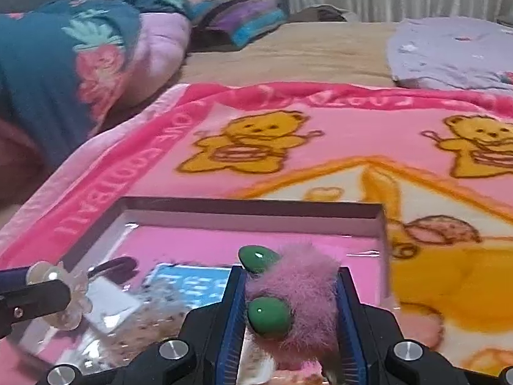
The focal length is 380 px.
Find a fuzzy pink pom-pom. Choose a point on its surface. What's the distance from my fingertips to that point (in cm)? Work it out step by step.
Where the fingertips would meet: pixel (292, 289), depth: about 12.9 cm
Fuzzy pink pom-pom: pixel (301, 279), depth: about 11.3 cm
Forward = object depth - fingertip depth = 11.3 - 12.9 = -1.6 cm
Right of the fingertips: about 0.3 cm
Down from the fingertips: about -0.8 cm
Total distance = sqrt(forward^2 + right^2 + down^2) = sqrt((-1.6)^2 + 0.3^2 + (-0.8)^2) = 1.8 cm
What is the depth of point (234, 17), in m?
1.283
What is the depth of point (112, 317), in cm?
25.8
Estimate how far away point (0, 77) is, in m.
0.426
